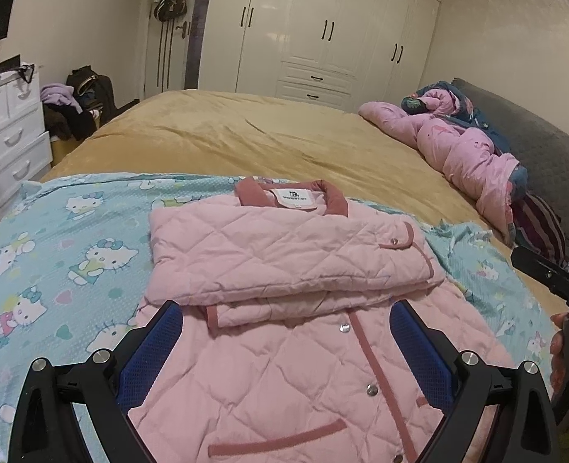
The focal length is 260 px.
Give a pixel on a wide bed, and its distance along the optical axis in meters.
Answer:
(269,135), 0.891 meters

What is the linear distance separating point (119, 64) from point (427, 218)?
3.124m

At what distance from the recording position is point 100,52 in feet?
4.897

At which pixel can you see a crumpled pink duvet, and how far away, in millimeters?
[466,157], 841 millimeters

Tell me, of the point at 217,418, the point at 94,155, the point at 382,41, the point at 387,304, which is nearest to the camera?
the point at 217,418

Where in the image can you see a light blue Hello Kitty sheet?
[60,252]

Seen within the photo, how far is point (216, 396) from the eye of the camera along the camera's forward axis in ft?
0.708

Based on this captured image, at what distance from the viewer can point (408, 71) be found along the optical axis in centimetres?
219.0

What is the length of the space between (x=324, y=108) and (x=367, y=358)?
1618mm

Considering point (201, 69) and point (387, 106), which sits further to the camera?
point (201, 69)

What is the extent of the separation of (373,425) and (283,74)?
8.783 feet

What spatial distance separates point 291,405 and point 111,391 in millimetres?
228

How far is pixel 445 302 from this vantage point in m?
0.374

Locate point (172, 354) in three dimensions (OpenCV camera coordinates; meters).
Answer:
(-0.122, 0.134, 0.237)

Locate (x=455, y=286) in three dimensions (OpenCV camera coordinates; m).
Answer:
(0.348, 0.110, 0.426)

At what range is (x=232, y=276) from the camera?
29.7 centimetres

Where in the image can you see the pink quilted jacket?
(285, 364)

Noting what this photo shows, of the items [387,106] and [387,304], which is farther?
[387,106]

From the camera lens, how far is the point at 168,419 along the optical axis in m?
0.176

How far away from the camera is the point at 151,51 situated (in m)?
2.191

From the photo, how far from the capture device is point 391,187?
0.754 meters
